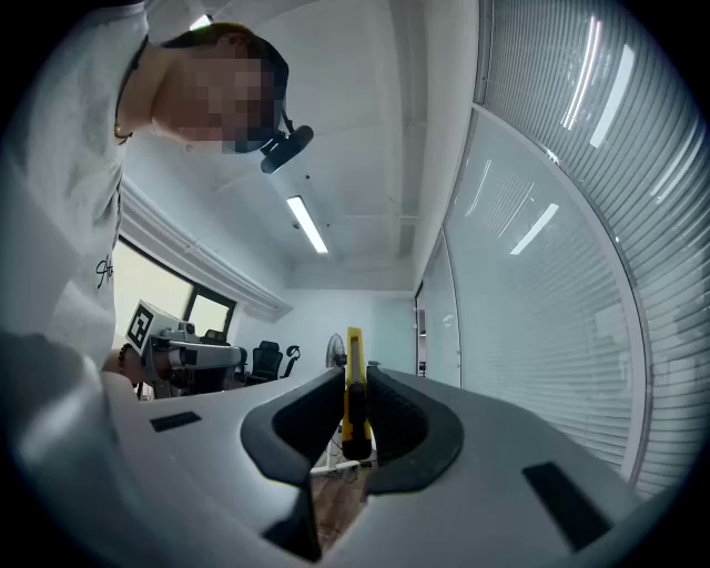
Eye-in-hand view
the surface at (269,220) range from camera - 2.85 m
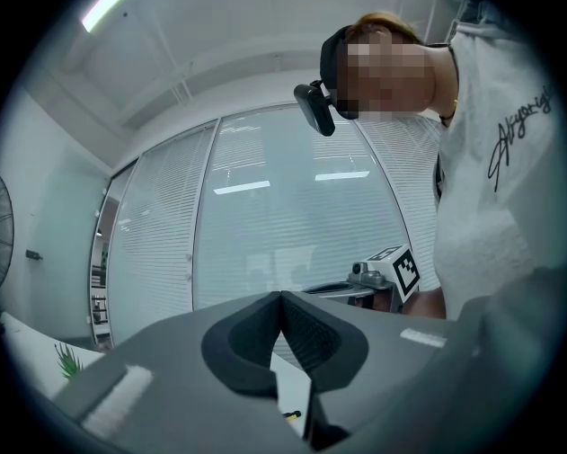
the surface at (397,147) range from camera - 0.71 m
